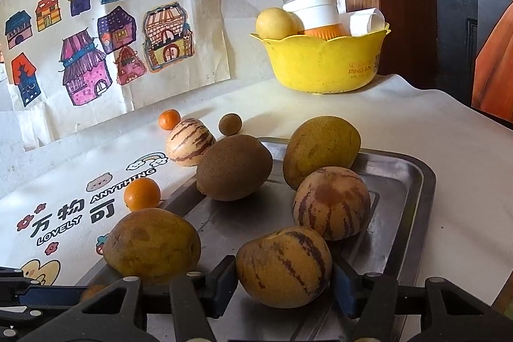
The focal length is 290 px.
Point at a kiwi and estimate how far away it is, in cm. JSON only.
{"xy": [236, 166], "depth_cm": 22.1}
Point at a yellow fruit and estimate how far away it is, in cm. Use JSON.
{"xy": [324, 141], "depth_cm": 21.2}
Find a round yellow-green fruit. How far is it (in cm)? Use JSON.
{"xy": [154, 244], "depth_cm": 15.1}
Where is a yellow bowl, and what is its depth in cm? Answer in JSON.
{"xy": [313, 64], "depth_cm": 36.2}
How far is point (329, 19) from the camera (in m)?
0.357
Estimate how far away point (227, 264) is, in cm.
12.7
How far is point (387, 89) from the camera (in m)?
0.416
